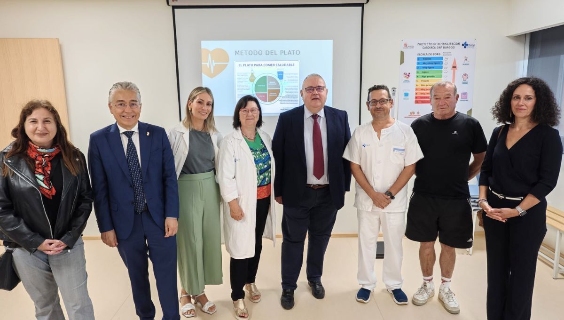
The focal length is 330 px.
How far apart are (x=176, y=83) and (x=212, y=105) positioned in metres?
1.64

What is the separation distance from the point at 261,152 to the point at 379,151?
887mm

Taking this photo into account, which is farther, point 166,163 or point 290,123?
point 290,123

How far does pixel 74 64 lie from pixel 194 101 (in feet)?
7.80

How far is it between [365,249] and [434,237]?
0.55 m

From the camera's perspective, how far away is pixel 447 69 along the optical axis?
12.6 feet

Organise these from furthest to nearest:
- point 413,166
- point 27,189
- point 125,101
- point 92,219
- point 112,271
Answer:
point 92,219, point 112,271, point 413,166, point 125,101, point 27,189

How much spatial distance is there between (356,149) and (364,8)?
2026 mm

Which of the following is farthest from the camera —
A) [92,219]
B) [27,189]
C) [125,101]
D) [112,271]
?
[92,219]

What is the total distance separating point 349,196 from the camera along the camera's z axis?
13.3 feet

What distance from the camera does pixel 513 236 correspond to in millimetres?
2039

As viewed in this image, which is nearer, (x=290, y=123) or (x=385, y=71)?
(x=290, y=123)

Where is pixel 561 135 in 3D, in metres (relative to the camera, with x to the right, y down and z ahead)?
(2.97, -0.26, 3.49)

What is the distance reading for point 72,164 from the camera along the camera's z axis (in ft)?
5.77

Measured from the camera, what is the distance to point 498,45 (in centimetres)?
383

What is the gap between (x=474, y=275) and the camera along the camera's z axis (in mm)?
3137

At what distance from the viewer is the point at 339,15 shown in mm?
3695

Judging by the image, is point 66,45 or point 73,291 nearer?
point 73,291

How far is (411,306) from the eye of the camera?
104 inches

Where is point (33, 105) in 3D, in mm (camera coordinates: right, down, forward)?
(-1292, -282, 1710)

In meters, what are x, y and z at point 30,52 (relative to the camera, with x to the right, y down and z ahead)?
(-2.79, -1.20, 3.65)

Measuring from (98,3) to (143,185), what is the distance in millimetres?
2779

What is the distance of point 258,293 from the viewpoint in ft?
9.08
